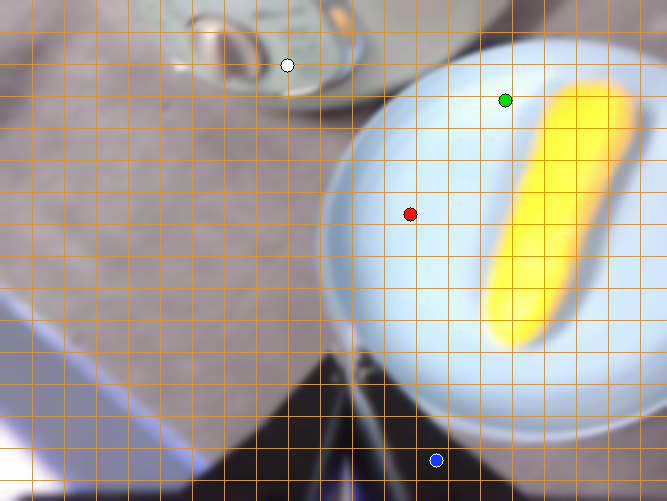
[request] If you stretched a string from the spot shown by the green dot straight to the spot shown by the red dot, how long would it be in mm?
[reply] About 81 mm
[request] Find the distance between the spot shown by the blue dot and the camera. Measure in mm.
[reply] About 88 mm
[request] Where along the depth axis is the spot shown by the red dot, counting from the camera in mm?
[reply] About 350 mm
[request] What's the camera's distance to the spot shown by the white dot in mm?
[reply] About 328 mm
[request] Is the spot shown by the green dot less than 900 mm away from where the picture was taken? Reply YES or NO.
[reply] YES
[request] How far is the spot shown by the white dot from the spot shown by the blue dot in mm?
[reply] About 270 mm
